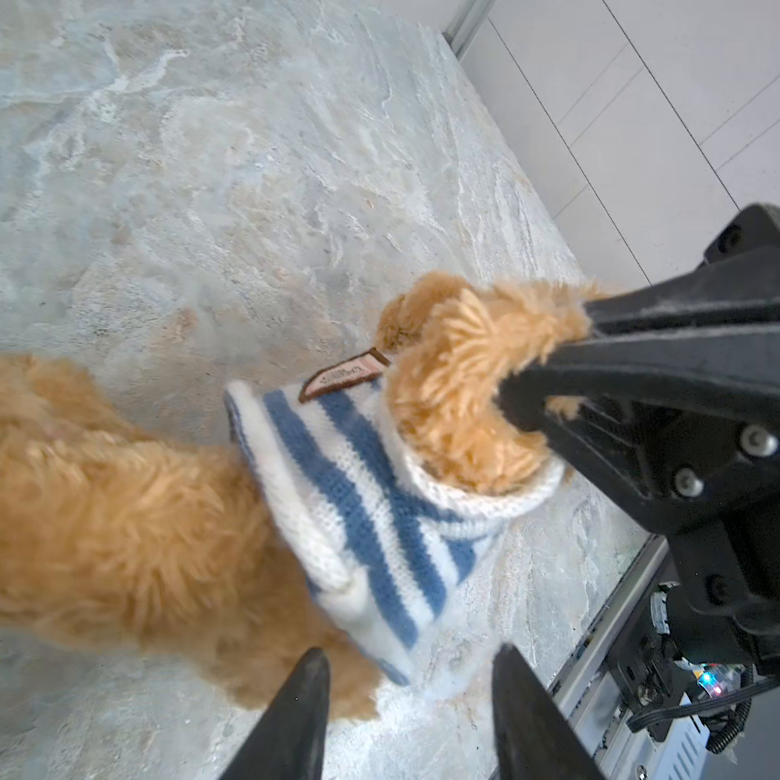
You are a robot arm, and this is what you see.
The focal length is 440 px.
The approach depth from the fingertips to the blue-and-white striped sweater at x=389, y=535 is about 0.9 inches.
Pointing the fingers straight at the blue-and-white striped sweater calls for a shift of 0.2 inches left and 0.6 inches up.
